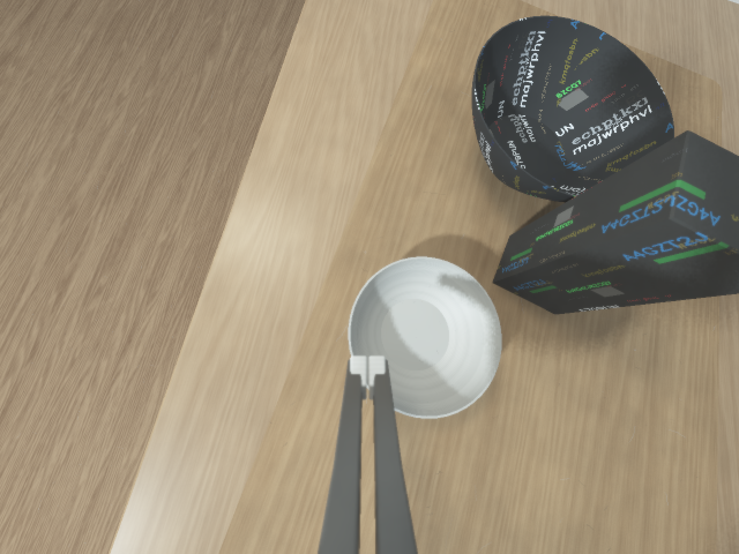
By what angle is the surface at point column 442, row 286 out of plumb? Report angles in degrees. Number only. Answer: 49
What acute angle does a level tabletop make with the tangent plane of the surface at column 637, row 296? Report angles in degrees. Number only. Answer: 90
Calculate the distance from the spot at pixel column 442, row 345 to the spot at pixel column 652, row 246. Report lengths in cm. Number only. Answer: 12.8
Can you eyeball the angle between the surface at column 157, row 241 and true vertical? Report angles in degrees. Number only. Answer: 90
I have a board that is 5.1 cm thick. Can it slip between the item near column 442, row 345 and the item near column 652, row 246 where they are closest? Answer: no
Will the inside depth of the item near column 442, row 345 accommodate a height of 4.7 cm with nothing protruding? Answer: no
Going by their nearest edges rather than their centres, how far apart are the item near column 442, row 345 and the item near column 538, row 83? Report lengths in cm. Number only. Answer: 7.2
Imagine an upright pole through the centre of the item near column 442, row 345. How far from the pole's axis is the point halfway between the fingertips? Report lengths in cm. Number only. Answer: 4.6
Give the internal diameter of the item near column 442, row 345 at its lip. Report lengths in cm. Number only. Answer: 10.0
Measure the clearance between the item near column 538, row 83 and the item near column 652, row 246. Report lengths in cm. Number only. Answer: 0.6
